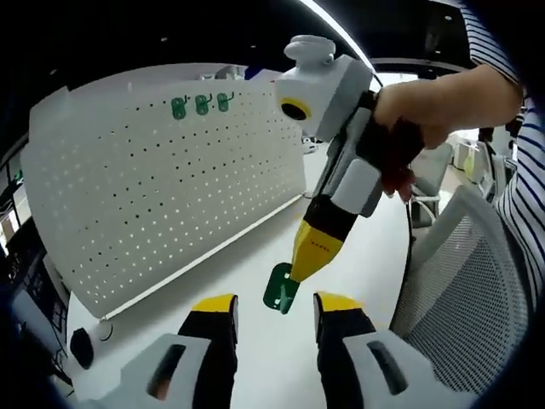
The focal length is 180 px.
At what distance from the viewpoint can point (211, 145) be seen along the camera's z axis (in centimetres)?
33.3

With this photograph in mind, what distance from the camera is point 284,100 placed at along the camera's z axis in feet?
0.399

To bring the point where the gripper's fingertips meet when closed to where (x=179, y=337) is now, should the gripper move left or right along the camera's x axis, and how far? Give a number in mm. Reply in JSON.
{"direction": "left", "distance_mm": 37}

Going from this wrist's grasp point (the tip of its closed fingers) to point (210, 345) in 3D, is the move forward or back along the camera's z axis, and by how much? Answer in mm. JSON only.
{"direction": "back", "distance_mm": 70}

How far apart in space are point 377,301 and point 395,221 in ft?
0.807

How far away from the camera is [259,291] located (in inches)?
10.89

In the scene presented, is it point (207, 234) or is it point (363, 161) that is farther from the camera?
point (207, 234)

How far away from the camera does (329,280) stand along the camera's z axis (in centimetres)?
27.3

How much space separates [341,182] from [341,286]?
220 millimetres

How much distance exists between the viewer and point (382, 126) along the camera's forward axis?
96 millimetres

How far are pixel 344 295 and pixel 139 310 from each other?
1.232ft

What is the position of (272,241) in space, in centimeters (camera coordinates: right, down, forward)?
(-0.2, 7.1, 40.1)

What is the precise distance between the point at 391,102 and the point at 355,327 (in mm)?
139

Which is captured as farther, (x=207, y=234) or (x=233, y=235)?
(x=233, y=235)

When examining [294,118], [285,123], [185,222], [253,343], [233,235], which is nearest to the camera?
[294,118]

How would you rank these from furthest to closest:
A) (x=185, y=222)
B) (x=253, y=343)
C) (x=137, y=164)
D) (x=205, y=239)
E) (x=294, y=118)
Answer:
(x=205, y=239) > (x=185, y=222) > (x=137, y=164) > (x=253, y=343) > (x=294, y=118)

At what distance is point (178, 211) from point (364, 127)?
1.072ft

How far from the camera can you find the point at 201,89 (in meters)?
0.280

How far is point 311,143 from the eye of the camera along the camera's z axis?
1.443 m

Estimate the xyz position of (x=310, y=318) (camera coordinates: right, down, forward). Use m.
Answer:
(0.051, 0.151, 0.216)

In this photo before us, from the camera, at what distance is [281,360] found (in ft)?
0.537

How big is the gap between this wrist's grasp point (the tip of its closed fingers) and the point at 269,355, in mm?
141

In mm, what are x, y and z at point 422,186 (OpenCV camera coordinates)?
(947, -152, 849)

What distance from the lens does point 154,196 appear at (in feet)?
0.884

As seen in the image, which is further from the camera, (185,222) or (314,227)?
(185,222)

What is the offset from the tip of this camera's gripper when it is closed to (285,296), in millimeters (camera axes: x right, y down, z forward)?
(12, 15, 3)

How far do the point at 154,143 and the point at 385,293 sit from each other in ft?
1.485
